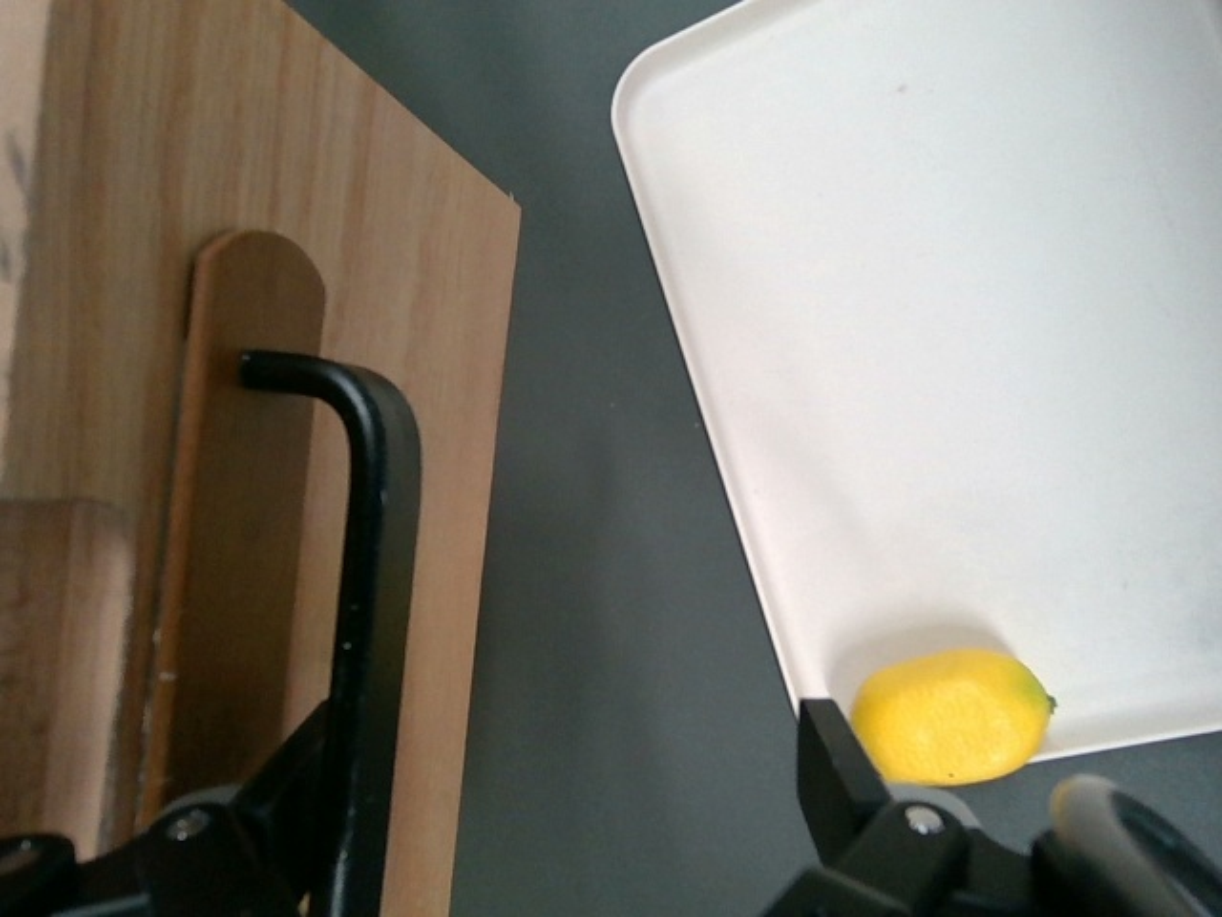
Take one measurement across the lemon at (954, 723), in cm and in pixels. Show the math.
Physical size ≈ 5.3 cm
Endpoints: (938, 654), (968, 784)
Size in pixels = √((968 − 938)² + (784 − 654)²) = 133 px
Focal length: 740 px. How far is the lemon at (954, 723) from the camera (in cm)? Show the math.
Depth = focal length × physical size / size in pixels = 740 × 5.3 / 133 = 29.5 cm
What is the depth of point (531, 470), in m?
0.411
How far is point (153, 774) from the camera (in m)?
0.120
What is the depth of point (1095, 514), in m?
0.324
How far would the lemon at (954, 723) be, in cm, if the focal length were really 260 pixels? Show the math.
Depth = focal length × physical size / size in pixels = 260 × 5.3 / 133 = 10.4 cm
